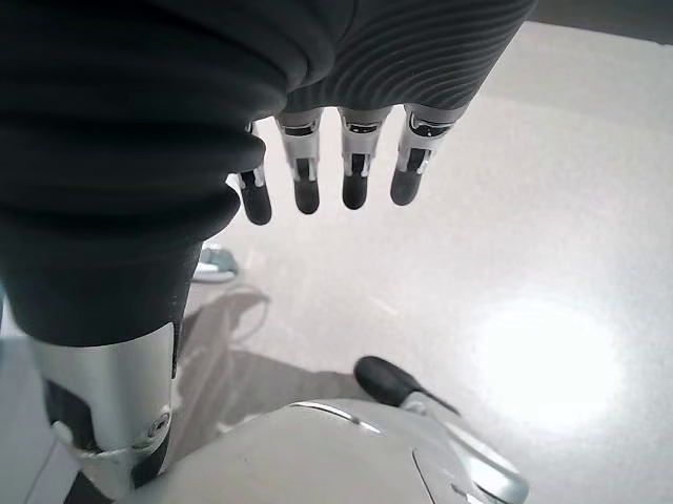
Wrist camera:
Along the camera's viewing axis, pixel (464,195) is 55 centimetres out.
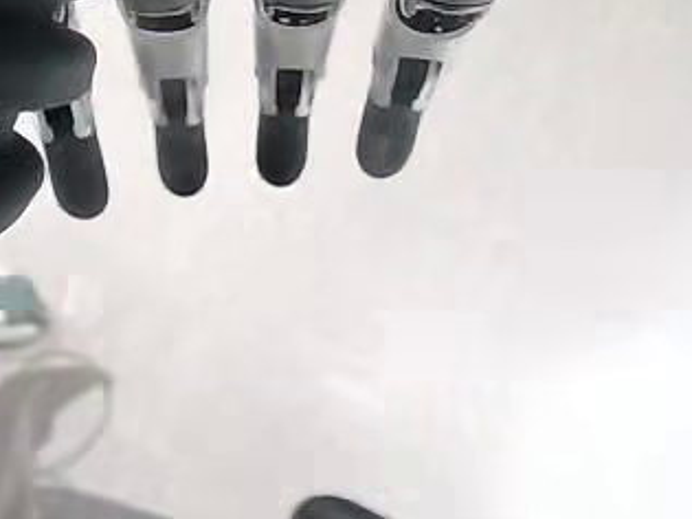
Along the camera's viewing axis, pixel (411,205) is 58 centimetres out.
